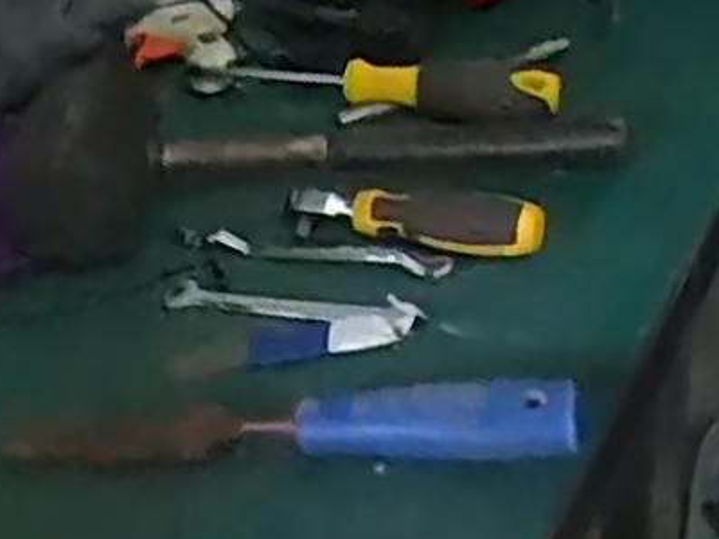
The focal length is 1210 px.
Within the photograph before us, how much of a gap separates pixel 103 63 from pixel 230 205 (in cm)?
10.8

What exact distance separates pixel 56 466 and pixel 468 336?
0.18 m

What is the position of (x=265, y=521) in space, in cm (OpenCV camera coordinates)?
(-3.5, 9.3, 44.2)

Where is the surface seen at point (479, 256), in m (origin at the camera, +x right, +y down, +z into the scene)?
(0.054, -0.006, 0.544)

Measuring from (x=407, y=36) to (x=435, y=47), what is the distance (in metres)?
0.02

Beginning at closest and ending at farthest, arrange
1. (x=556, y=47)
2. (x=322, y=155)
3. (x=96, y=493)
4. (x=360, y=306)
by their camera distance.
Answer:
(x=96, y=493) → (x=360, y=306) → (x=322, y=155) → (x=556, y=47)

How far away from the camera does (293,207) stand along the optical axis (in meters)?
0.58

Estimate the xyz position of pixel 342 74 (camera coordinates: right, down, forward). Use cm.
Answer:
(-0.9, -10.5, 65.0)

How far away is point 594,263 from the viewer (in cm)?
54.5

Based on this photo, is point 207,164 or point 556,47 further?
point 556,47

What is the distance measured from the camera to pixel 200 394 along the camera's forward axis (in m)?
0.49

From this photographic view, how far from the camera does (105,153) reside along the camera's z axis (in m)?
0.57

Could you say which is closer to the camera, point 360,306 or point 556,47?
point 360,306

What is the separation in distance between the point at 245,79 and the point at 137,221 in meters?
0.14

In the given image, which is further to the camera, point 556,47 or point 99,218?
point 556,47

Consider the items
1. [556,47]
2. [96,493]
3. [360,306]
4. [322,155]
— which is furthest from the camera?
[556,47]

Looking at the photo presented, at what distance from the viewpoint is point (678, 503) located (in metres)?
1.41

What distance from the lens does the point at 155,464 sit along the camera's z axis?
466 millimetres

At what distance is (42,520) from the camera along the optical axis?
0.45 meters

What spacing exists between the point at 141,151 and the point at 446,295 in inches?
6.67

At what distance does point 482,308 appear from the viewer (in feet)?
1.73

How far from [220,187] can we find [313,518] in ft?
0.66

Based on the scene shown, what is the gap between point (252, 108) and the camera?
2.243ft
